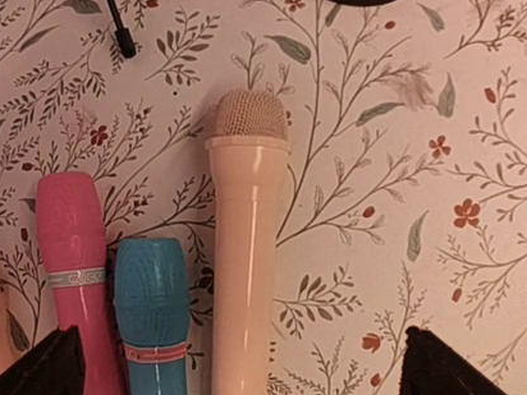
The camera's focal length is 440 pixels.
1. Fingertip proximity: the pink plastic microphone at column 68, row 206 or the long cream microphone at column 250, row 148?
The long cream microphone
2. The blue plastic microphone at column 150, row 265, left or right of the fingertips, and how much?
Left 0.049m
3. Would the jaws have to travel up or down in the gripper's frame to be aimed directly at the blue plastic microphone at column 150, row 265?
Down
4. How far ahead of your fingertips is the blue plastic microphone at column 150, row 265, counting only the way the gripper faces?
0.113m
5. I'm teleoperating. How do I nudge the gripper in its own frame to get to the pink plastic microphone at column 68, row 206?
Left 0.102m, down 0.054m, forward 0.139m
